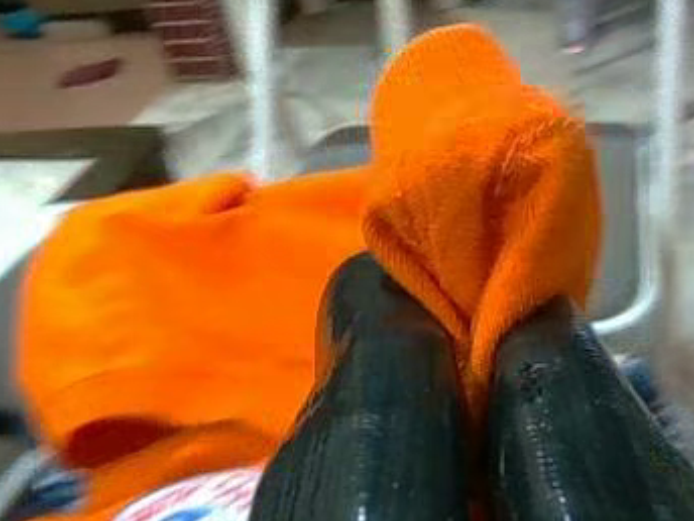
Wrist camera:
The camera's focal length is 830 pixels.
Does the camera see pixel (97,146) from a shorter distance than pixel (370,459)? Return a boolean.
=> False
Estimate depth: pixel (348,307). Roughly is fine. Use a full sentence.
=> Pixel (348,307) appears at a camera distance of 8 centimetres.
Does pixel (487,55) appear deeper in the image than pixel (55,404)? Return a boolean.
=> False
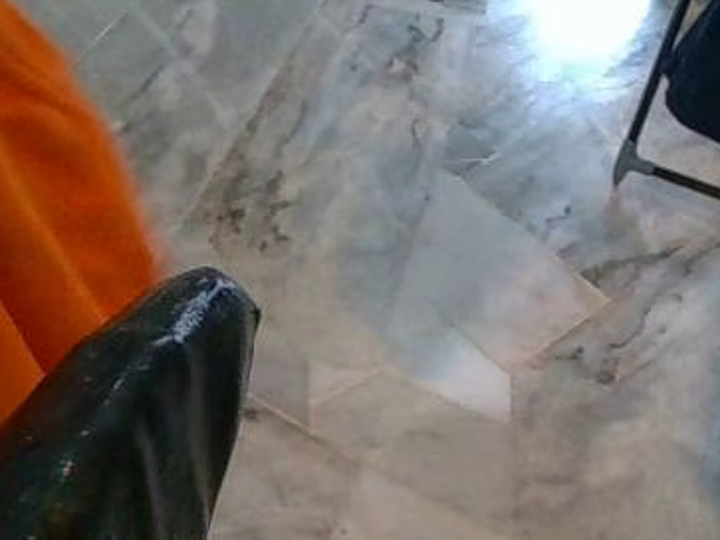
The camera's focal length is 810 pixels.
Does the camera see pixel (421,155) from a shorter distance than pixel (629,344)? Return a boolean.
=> False
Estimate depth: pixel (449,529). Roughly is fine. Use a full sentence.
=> Pixel (449,529) appears at a camera distance of 83 centimetres.
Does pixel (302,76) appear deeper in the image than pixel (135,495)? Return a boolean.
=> True
